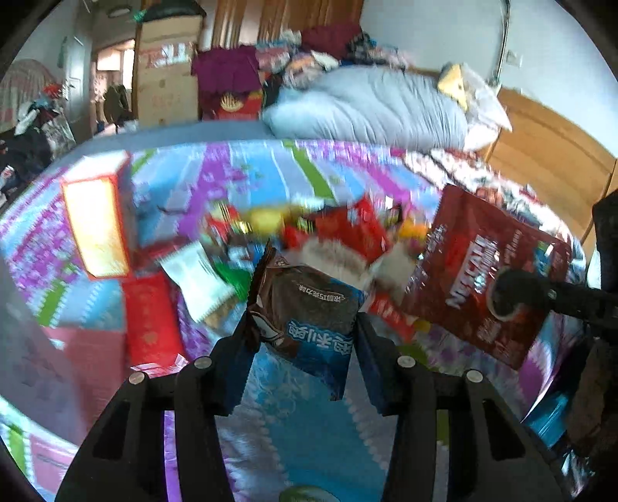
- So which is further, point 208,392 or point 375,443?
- Point 375,443.
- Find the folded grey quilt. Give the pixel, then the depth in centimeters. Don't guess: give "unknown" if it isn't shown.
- 370,104, 76 centimeters
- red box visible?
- Yes.
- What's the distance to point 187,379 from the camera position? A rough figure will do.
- About 6 centimeters.
